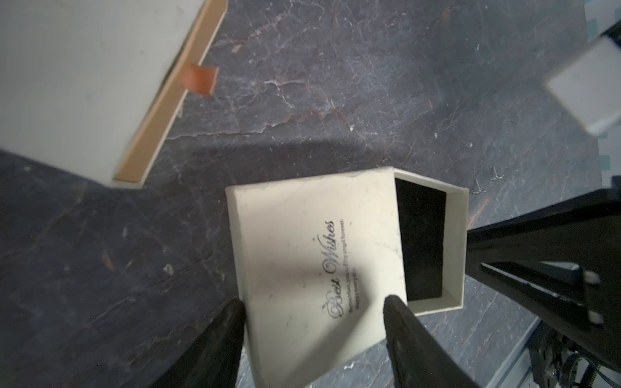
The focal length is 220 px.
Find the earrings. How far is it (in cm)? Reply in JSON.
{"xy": [478, 188], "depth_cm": 21.2}
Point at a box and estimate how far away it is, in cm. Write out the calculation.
Pixel: (303, 249)
Edges: (344, 173), (367, 349)
Apparent size = sqrt((367 - 344)^2 + (349 - 173)^2) = 177 px
True size ≈ 7.7 cm
Distance = focal length * true size / apparent size = 220 * 7.7 / 177 = 9.6 cm
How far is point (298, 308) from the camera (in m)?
0.086
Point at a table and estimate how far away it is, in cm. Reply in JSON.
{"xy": [369, 83], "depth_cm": 15.2}
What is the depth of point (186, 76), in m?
0.083
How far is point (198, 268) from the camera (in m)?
0.102
